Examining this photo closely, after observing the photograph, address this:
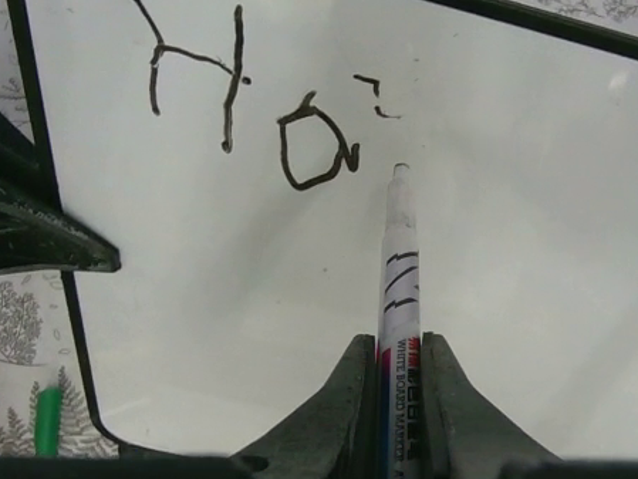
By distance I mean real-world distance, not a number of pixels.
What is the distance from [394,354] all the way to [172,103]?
0.144 m

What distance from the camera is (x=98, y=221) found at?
0.879 ft

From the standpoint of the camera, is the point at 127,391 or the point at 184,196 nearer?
the point at 184,196

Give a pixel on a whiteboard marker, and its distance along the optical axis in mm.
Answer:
(399, 269), 139 mm

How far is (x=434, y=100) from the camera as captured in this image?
213 mm

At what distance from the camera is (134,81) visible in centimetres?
22.4

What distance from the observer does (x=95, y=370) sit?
0.324 meters

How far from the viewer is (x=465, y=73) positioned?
0.206m

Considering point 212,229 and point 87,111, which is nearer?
point 87,111

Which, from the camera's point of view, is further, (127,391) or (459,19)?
(127,391)

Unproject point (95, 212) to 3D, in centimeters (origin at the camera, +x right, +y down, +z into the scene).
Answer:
(-9.0, -1.1, 26.5)

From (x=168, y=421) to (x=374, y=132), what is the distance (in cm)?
20.5

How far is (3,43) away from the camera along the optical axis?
469 millimetres

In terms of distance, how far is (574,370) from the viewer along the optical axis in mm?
272

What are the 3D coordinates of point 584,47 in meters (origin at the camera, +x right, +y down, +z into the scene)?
(0.087, -0.063, 0.194)

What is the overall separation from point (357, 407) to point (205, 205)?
171 millimetres

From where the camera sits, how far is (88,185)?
0.257 m

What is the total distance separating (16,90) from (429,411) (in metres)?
0.449
